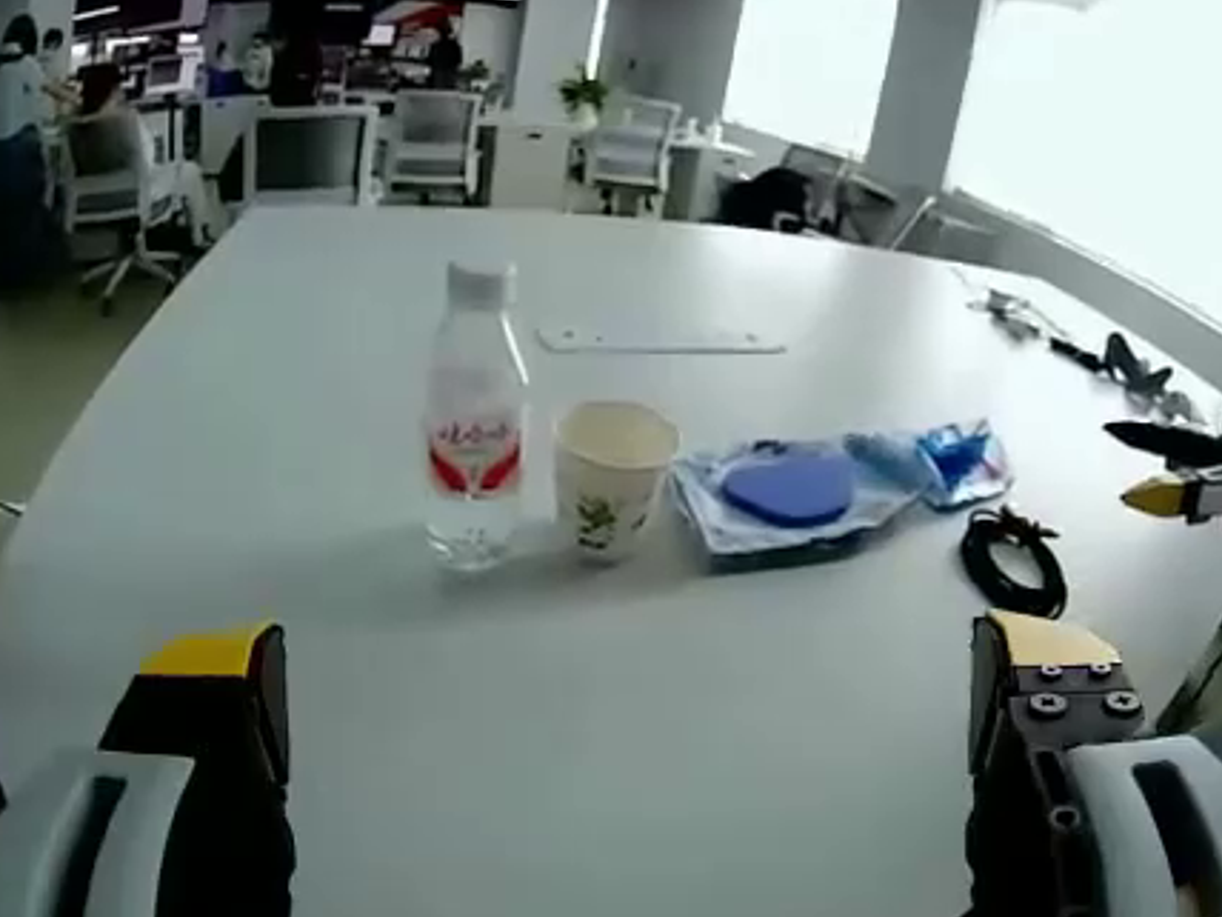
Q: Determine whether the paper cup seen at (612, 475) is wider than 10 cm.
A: no
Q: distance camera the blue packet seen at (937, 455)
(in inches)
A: around 18.7 in
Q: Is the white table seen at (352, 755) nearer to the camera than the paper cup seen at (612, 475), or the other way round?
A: the white table
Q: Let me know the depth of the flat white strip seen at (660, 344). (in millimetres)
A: around 667 mm
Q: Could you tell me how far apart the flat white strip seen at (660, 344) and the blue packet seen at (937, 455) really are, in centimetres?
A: around 31.9 cm
